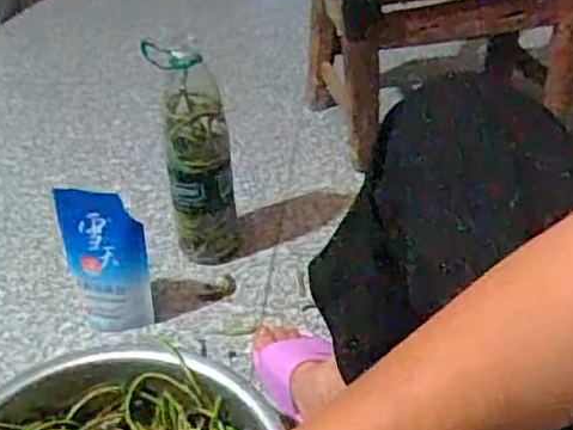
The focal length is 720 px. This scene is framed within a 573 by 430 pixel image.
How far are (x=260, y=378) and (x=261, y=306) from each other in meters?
0.134

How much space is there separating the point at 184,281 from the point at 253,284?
0.096 meters

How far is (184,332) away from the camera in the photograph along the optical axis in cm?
91.5

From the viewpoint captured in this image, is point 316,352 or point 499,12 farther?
point 499,12

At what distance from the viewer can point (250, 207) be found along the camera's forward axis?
1.137 metres

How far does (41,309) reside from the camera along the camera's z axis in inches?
37.74

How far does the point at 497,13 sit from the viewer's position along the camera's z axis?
3.688 ft

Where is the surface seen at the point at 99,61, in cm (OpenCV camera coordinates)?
(-41.8, -34.4, 159.6)

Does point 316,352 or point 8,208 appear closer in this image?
point 316,352

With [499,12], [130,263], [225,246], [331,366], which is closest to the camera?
[331,366]

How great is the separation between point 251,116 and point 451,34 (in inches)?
15.75

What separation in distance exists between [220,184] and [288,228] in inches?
6.69

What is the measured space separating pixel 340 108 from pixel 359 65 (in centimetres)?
24.3

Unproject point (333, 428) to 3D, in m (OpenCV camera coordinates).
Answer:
(0.020, 0.092, 0.309)

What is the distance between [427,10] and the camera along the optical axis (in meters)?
1.081

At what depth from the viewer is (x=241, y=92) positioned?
142.6 cm

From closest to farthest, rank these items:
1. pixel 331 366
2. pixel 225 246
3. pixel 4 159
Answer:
pixel 331 366
pixel 225 246
pixel 4 159

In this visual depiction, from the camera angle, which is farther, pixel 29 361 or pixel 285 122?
pixel 285 122

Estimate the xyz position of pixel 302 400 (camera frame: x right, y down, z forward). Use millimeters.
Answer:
(16, 194, 745)

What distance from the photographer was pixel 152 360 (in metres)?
0.756

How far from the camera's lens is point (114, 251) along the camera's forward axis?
85.8 centimetres

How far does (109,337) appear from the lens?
918mm

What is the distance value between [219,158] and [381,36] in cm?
34.3
